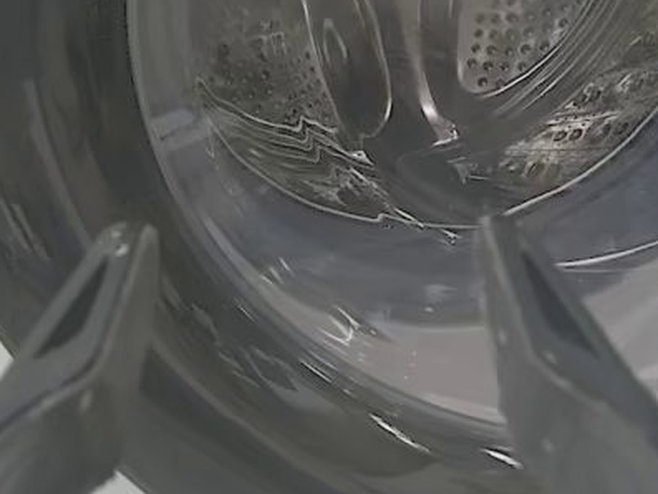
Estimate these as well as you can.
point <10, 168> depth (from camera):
33 cm
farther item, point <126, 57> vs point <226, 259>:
point <226, 259>
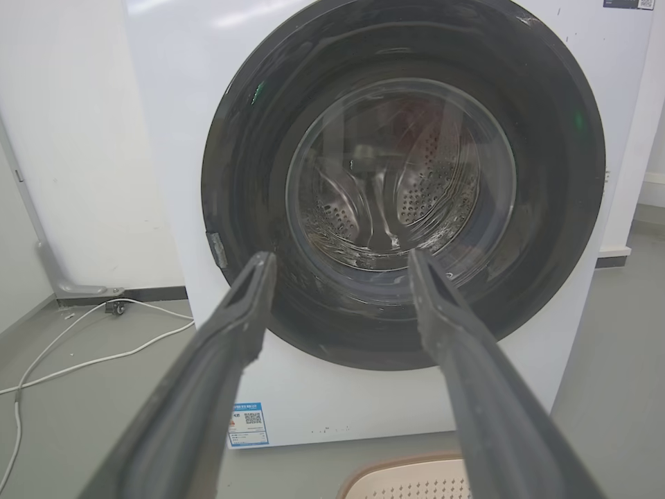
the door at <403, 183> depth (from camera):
49 cm
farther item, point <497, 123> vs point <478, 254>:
point <478, 254>
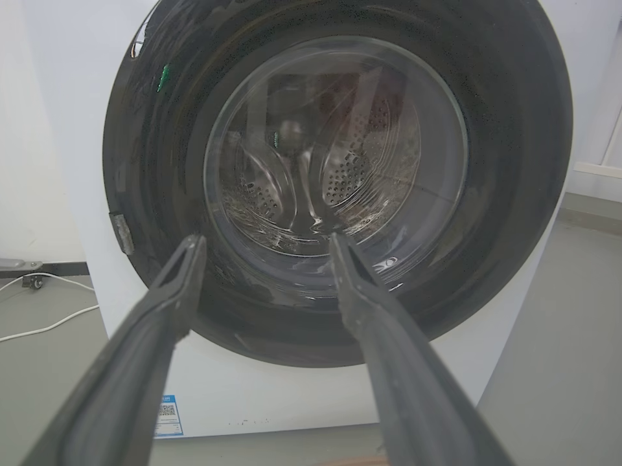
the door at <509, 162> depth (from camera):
37 cm
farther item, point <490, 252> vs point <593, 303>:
point <593, 303>
